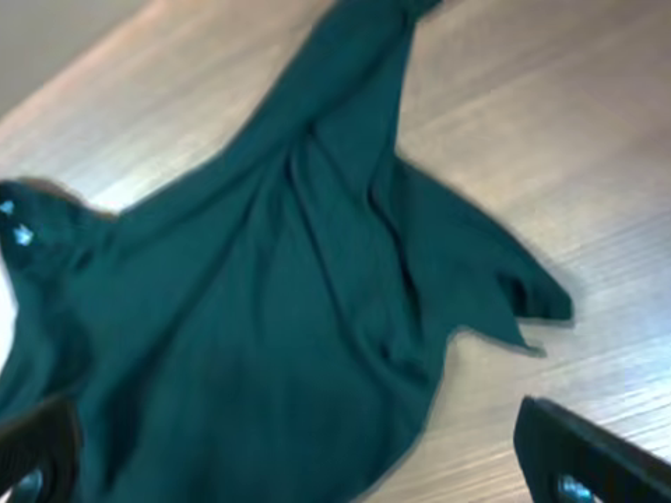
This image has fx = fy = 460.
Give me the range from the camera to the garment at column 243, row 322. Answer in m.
About 0.410 m.
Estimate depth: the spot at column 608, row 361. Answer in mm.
Roughly 349 mm from the viewpoint.
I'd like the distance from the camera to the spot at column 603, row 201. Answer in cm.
34.6 cm, roughly.
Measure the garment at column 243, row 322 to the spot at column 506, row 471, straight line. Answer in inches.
9.8 in
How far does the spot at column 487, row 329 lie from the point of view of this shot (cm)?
The depth is 35.8 cm.
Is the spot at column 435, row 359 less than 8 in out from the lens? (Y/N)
N
